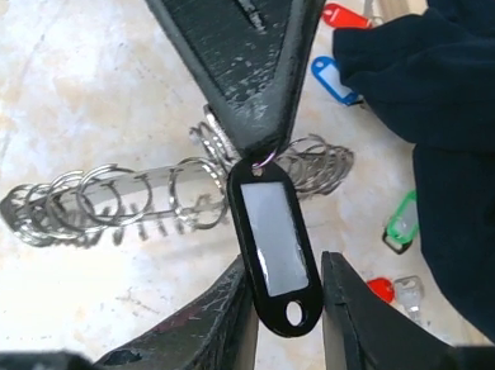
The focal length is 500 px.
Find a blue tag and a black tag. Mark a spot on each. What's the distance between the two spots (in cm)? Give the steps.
Blue tag: pixel (324, 67), depth ~ 42.2 cm
Black tag: pixel (268, 217), depth ~ 13.1 cm
Offset across the image ~ 11.5 cm
Depth offset = 42.2 - 13.1 = 29.1 cm
Total distance = sqrt(offset across the image**2 + depth offset**2) = sqrt(11.5**2 + 29.1**2) = 31.3 cm
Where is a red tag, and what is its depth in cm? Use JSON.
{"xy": [338, 17], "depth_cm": 43.4}
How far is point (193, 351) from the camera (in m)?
0.076
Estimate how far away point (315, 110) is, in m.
0.414
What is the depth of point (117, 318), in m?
0.351
